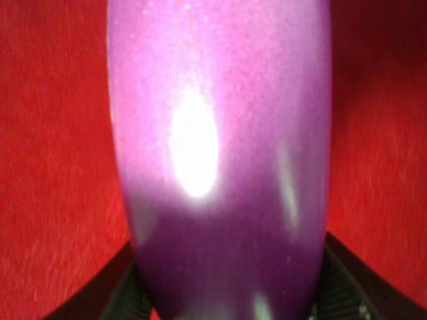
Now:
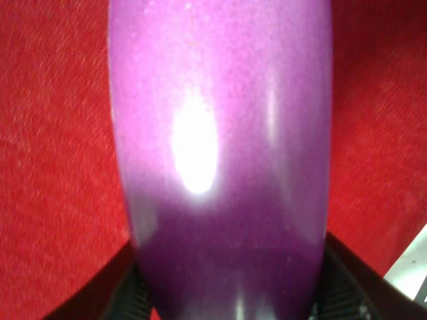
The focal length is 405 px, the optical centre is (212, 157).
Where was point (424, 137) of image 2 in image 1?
out of view
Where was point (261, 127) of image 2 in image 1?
moved
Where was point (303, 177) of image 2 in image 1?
moved
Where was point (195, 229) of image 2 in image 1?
moved
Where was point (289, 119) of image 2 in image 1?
moved
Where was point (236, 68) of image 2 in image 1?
moved
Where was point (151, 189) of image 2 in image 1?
moved
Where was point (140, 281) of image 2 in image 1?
on the gripper
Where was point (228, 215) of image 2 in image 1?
moved
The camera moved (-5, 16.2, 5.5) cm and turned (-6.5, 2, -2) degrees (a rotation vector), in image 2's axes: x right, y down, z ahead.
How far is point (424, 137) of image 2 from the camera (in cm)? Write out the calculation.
In image 1: out of view, so can't triangulate
Estimated depth ≈ 26.8 cm
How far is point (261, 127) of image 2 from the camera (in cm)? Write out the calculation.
In image 1: it moved, so can't triangulate
Estimated depth ≈ 7.3 cm
